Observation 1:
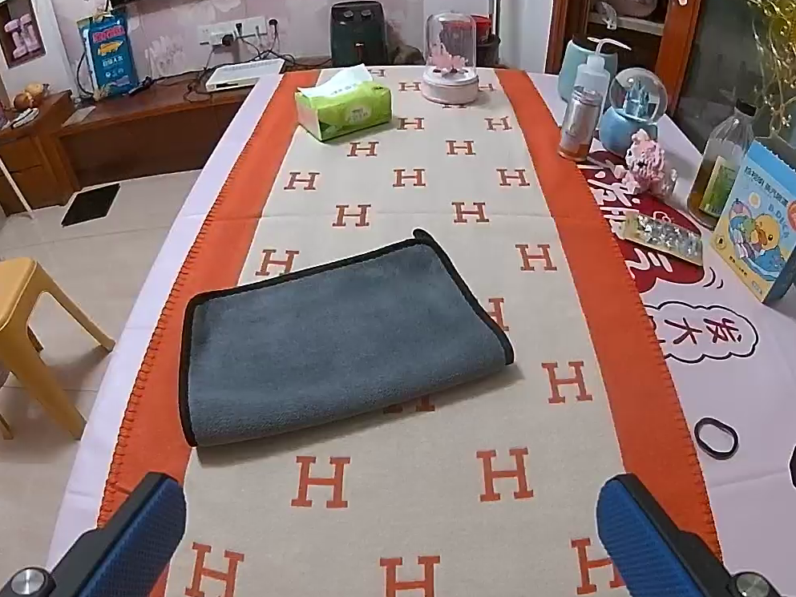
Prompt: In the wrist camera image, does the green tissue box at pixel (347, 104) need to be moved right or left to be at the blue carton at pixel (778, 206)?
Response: right

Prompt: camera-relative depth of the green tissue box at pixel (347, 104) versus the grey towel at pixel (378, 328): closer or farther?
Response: farther

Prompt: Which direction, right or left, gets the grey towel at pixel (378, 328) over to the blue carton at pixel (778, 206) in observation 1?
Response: right

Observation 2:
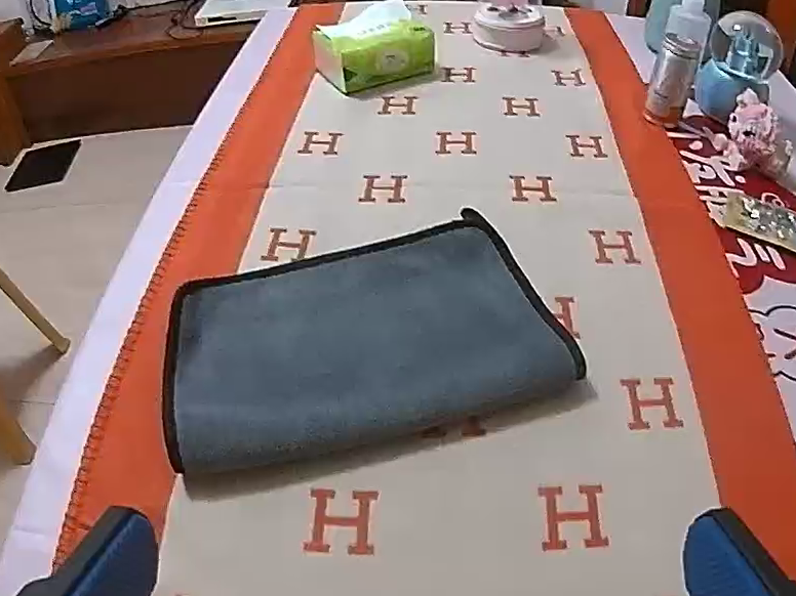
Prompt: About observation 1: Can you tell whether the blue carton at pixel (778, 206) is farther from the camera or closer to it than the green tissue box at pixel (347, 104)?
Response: closer

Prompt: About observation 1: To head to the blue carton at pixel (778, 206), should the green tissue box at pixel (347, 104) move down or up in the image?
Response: down

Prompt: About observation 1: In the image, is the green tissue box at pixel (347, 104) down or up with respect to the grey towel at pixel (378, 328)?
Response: up

